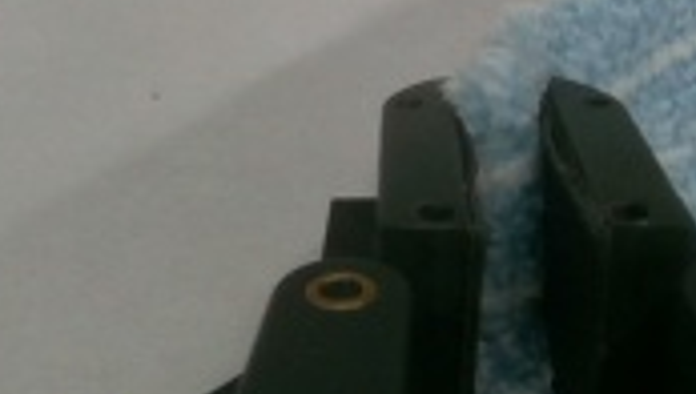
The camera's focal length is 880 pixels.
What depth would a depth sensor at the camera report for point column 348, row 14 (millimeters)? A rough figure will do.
132 millimetres.

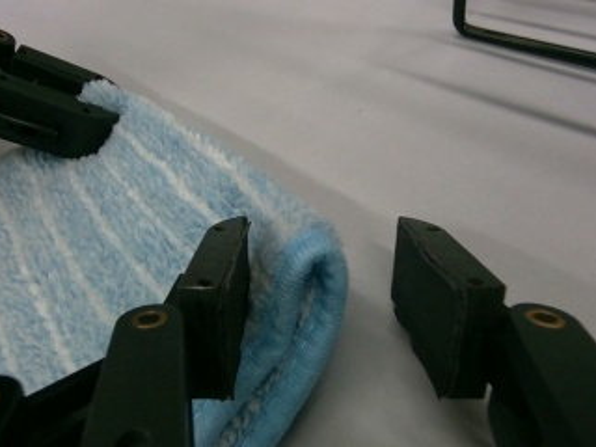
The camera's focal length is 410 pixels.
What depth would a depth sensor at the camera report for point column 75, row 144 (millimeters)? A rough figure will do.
148 millimetres.

